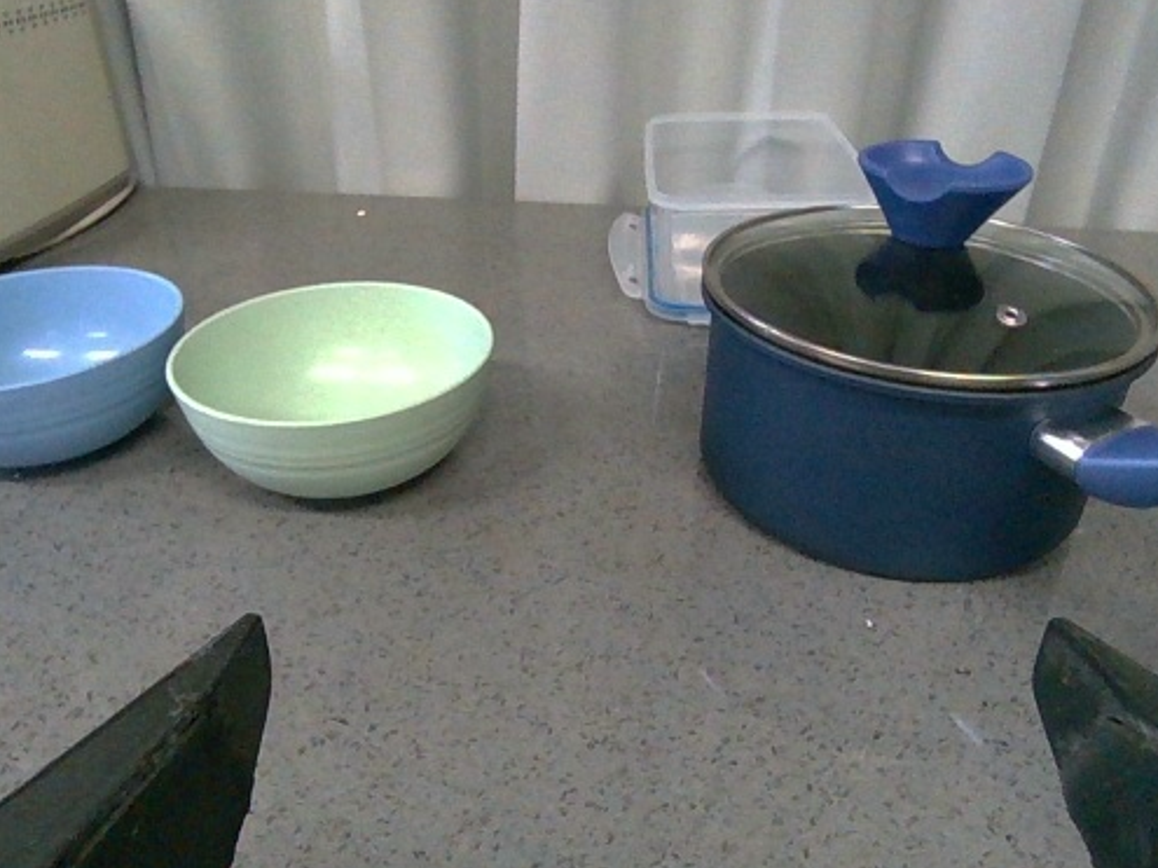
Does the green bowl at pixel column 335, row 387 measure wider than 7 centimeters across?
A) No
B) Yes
B
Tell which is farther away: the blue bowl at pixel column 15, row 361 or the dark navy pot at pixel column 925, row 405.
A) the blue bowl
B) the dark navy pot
A
